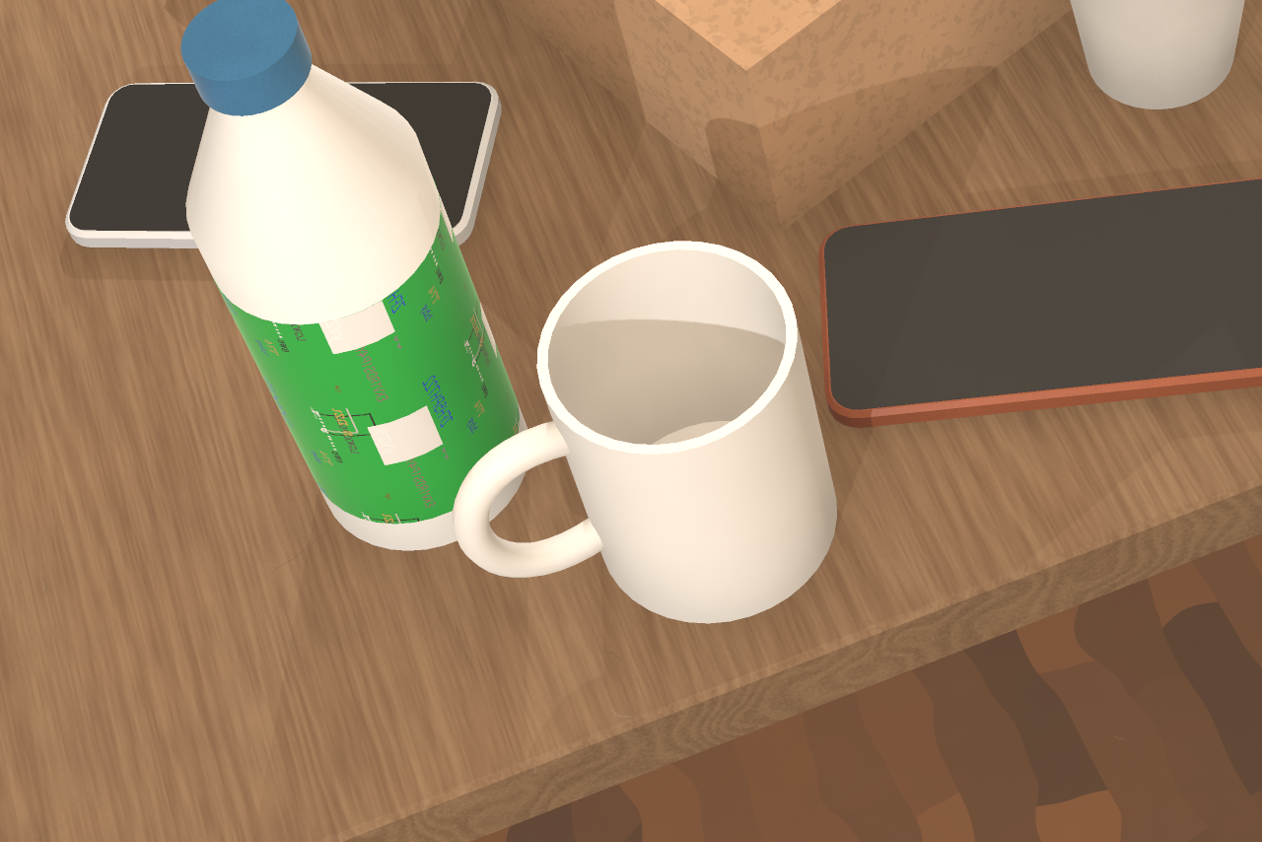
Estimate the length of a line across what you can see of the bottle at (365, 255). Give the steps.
True span ~ 6.4 cm
Opposite edges: (234, 321), (447, 215)
Apparent span = sqrt((447 - 234)**2 + (321 - 215)**2) = 238 px
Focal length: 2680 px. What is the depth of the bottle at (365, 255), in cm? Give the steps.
Depth = focal length * true span / apparent span = 2680 * 6.4 / 238 = 72.1 cm
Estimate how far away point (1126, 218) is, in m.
0.809
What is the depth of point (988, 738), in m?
1.664
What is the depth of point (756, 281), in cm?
72.7
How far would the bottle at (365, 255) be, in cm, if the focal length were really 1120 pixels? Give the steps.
Depth = focal length * true span / apparent span = 1120 * 6.4 / 238 = 30.1 cm
